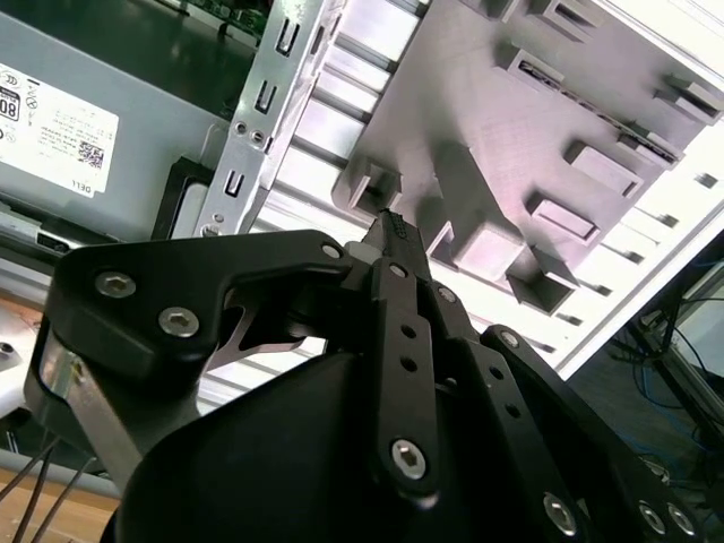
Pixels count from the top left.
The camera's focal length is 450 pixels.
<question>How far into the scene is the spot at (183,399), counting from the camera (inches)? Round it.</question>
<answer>That's 3 inches.</answer>
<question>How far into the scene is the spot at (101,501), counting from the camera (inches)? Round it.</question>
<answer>That's 30 inches.</answer>
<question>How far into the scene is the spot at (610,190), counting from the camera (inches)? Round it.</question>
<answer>That's 14 inches.</answer>
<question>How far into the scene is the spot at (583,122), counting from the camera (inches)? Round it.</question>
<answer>That's 13 inches.</answer>
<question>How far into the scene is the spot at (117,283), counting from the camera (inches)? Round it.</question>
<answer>That's 3 inches.</answer>
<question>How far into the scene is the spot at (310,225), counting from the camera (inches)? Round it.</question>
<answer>That's 15 inches.</answer>
